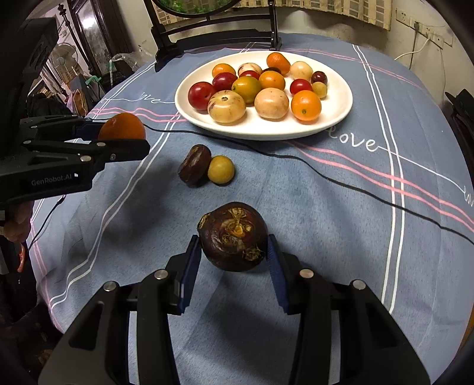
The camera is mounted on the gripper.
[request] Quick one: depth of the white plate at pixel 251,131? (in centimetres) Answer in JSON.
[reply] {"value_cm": 16.2}
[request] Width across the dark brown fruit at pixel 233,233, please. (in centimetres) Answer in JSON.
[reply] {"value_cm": 4.3}
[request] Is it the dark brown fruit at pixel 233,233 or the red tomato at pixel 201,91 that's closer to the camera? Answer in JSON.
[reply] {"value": "dark brown fruit"}
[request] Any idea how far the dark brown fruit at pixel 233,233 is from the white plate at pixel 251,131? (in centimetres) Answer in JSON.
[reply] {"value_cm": 9.9}
